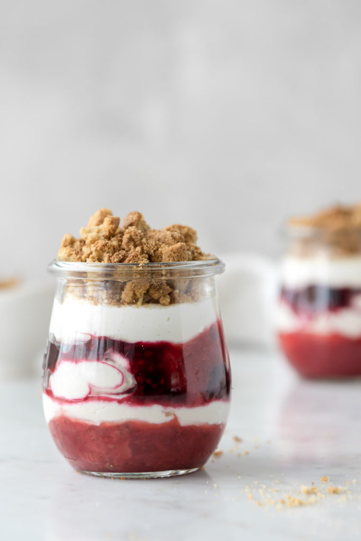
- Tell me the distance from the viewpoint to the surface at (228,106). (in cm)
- 84.7 centimeters
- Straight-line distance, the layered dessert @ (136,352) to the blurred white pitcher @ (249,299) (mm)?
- 345 millimeters
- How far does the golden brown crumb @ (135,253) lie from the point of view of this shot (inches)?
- 15.1 inches
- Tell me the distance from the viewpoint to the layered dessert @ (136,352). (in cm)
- 37.7 centimeters
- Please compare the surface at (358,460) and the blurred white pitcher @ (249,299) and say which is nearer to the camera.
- the surface at (358,460)
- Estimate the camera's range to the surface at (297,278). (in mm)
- 599 millimeters
